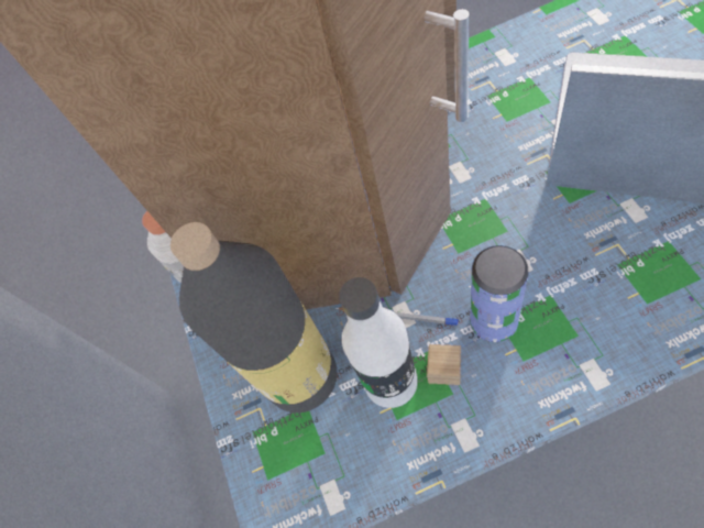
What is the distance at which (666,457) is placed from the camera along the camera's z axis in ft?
4.058

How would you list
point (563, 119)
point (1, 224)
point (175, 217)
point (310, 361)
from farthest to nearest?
point (1, 224) → point (563, 119) → point (310, 361) → point (175, 217)

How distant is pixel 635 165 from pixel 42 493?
2.918 ft

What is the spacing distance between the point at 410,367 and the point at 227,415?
23.1cm

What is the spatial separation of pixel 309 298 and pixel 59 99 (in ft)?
1.196

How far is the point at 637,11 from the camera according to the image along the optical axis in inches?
33.43

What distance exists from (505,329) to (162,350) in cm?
117.7

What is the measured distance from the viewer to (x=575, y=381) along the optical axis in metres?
0.616

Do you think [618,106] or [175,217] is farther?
[618,106]

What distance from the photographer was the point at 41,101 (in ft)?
7.014

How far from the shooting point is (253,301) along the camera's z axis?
0.440m

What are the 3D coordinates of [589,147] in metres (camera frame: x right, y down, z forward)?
(0.264, -0.129, 0.643)

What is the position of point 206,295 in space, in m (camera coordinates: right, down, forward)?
(-0.107, 0.023, 0.425)

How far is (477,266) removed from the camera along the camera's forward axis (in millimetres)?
550

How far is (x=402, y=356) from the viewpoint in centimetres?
52.6

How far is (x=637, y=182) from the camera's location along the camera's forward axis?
26.72 inches

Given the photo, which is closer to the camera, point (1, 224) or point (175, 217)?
point (175, 217)

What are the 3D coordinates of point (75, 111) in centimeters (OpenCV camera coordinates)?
(-19.0, -10.5, 39.7)

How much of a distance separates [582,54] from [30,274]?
165.0 cm

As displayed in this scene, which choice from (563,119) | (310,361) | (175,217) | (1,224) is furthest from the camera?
(1,224)

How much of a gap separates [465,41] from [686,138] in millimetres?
293

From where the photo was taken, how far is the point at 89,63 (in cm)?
36.3

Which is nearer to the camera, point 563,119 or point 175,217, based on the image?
point 175,217
